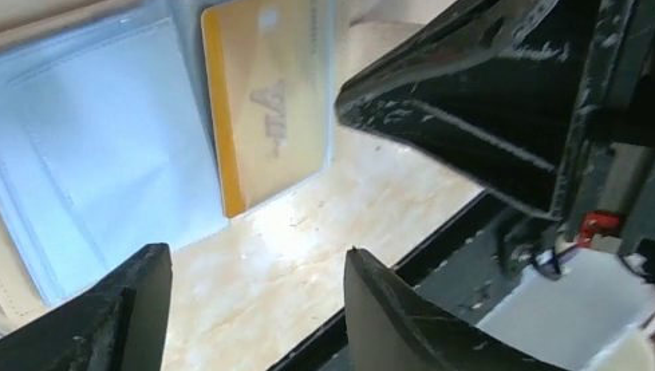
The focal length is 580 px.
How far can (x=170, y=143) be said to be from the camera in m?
0.205

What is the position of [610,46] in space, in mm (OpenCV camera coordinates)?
(54, -27, 120)

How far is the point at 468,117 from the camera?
0.175 metres

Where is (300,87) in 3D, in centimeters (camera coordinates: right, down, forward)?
(-1.2, -4.0, 23.7)

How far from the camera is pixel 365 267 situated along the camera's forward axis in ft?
0.420

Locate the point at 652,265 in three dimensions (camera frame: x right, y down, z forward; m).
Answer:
(0.221, 0.055, 0.426)

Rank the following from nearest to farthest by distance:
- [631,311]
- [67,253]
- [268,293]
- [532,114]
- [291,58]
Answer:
[532,114] < [67,253] < [291,58] < [268,293] < [631,311]

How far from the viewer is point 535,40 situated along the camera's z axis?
0.433 feet

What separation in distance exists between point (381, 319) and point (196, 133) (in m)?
0.130

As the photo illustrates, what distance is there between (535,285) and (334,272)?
28.3cm

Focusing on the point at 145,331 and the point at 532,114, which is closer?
the point at 145,331

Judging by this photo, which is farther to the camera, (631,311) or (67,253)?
(631,311)

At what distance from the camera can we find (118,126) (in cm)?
18.8

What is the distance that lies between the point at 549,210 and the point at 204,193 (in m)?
0.125

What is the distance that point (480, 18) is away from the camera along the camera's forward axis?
0.151 metres

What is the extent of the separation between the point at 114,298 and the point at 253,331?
0.218 m

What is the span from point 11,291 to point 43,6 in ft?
0.341

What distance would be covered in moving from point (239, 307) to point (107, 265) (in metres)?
0.087

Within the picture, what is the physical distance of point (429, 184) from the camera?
34.7cm

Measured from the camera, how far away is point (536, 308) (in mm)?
582

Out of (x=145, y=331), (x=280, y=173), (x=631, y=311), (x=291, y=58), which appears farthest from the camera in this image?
(x=631, y=311)

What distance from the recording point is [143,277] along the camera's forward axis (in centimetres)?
11.2

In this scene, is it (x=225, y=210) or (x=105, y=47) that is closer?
(x=105, y=47)
